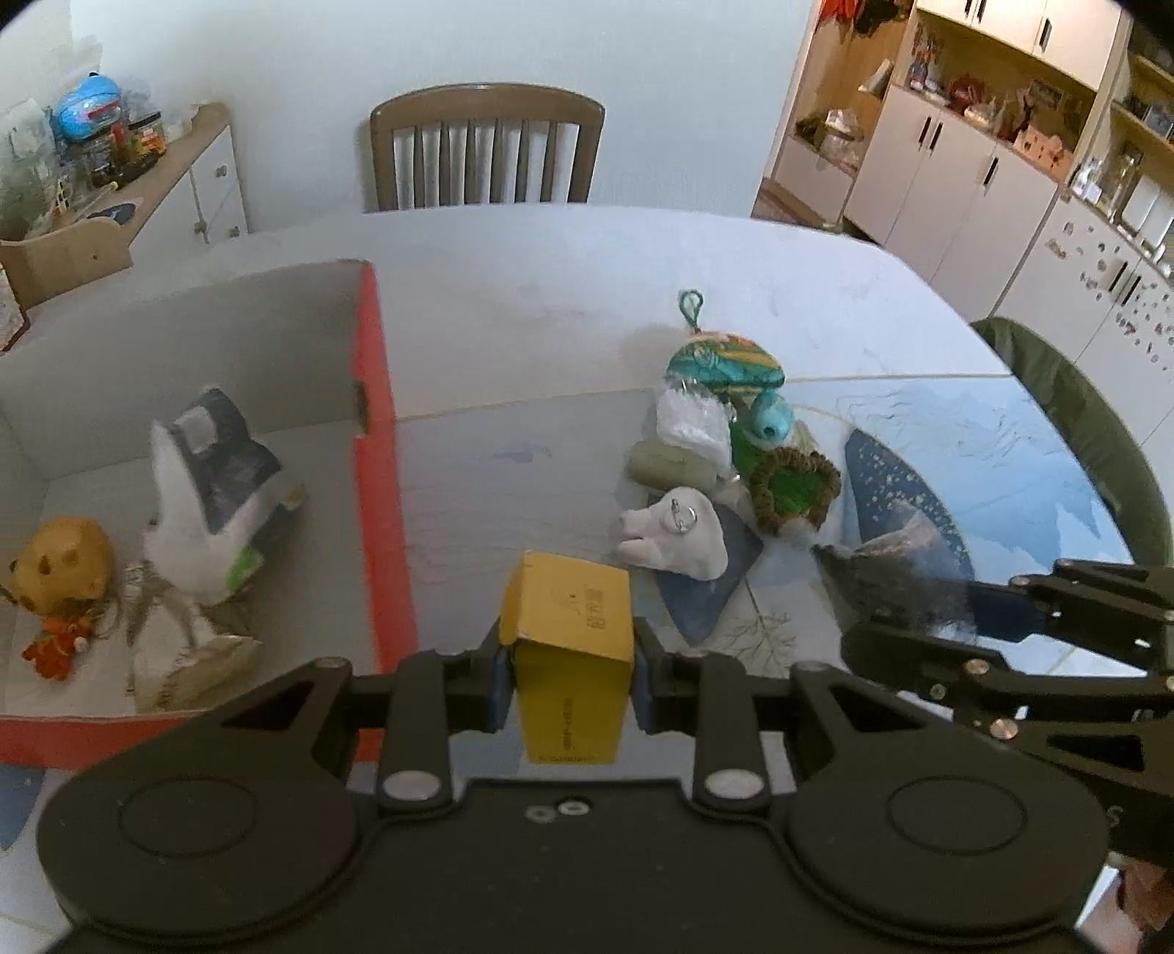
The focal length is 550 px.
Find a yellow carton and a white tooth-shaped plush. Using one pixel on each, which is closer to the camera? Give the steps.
Yellow carton: at (564, 607), depth ≈ 12.6 cm
White tooth-shaped plush: at (679, 531), depth ≈ 26.9 cm
Comparison: 12.6 < 26.9
Closer: yellow carton
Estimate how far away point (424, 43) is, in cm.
75.8
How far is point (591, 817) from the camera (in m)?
0.06
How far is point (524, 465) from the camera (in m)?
0.31
